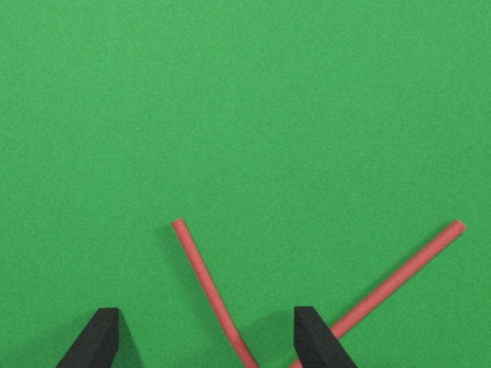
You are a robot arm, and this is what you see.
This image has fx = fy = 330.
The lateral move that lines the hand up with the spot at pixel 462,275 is 9.6cm right.
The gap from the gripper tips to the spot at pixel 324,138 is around 8.0cm.
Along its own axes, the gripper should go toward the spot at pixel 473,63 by 9.8cm right and 9.5cm up.
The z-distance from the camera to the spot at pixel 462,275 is 12.4cm.
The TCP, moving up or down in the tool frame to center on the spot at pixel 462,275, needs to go 1.6cm up.
